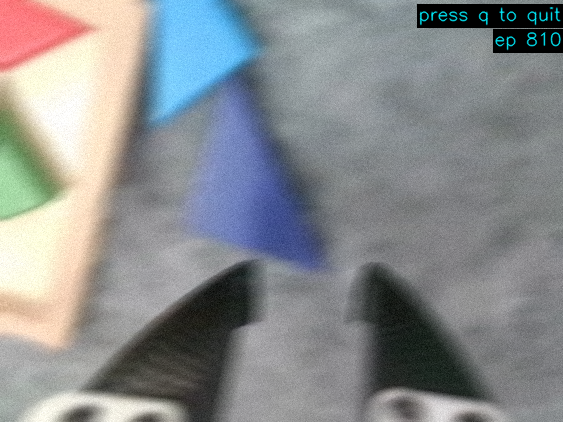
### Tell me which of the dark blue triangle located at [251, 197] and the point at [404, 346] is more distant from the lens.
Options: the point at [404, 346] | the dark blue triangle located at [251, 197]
the dark blue triangle located at [251, 197]

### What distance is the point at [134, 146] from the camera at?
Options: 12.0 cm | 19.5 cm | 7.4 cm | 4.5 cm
12.0 cm

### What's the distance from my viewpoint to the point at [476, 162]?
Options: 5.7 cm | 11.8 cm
11.8 cm

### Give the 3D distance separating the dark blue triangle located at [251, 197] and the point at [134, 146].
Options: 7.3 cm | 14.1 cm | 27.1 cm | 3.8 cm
3.8 cm

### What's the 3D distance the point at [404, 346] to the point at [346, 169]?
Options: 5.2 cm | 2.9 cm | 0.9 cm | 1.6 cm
5.2 cm

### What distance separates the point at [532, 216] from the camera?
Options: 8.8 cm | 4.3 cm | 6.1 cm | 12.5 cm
12.5 cm

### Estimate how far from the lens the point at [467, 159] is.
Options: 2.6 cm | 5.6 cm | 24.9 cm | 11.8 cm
11.8 cm

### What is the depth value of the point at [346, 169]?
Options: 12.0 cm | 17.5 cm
12.0 cm

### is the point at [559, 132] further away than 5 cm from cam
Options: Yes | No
Yes

